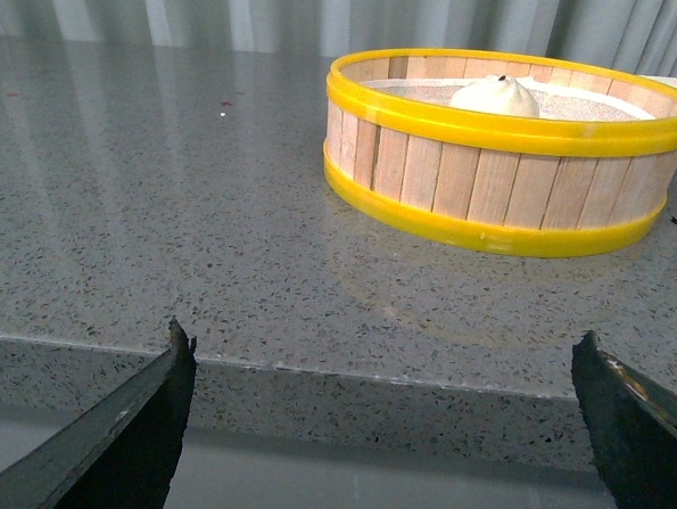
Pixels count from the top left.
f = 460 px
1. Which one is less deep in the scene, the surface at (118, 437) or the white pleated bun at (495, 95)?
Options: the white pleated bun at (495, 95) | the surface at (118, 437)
the surface at (118, 437)
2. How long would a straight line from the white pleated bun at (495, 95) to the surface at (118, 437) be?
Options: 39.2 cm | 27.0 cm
27.0 cm
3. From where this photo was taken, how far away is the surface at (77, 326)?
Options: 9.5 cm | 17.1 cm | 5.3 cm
17.1 cm
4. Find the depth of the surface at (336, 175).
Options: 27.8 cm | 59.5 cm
27.8 cm
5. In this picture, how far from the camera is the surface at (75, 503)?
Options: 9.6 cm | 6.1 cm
6.1 cm
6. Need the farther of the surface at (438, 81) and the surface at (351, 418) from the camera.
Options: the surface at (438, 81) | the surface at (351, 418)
the surface at (438, 81)
